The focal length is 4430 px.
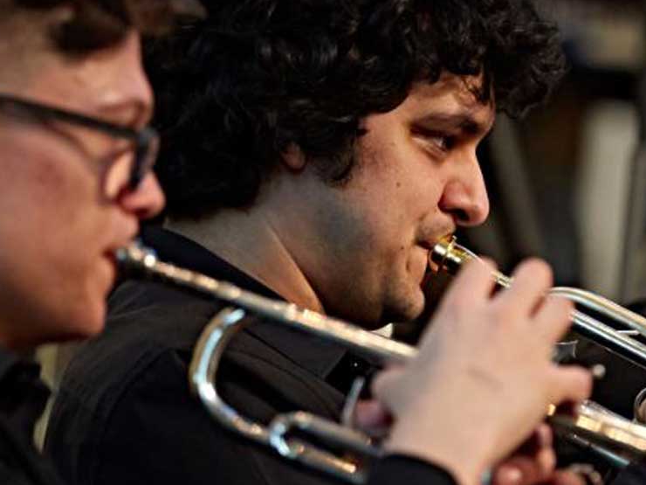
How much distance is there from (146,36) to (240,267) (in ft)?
1.90

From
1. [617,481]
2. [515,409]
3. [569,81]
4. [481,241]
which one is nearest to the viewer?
[515,409]

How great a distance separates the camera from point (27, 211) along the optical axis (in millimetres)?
4121

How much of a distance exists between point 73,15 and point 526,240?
24.0 ft

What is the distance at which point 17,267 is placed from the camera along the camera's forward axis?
162 inches

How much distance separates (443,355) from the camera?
403 cm

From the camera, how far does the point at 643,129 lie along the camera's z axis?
9.68 meters

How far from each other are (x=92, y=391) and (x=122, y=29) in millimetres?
714

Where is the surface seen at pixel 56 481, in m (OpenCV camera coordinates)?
(-0.25, 0.22, 4.17)

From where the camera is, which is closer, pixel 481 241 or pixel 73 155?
pixel 73 155

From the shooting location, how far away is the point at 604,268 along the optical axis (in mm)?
16247

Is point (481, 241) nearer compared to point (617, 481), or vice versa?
point (617, 481)

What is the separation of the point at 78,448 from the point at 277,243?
21.8 inches

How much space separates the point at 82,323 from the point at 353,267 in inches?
44.1

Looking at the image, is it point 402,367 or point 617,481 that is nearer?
point 402,367

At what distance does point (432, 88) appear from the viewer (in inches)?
211

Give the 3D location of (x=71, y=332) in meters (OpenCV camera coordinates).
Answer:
(-0.24, 0.09, 4.23)

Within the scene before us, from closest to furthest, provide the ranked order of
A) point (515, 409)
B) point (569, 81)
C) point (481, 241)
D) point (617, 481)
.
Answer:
1. point (515, 409)
2. point (617, 481)
3. point (481, 241)
4. point (569, 81)

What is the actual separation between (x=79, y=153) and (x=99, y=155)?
3 centimetres

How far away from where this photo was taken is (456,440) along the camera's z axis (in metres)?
3.92

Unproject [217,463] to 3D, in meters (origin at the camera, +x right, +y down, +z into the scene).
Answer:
(-0.11, 0.23, 4.72)

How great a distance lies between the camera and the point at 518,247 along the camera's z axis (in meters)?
11.7

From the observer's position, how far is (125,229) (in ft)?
13.9
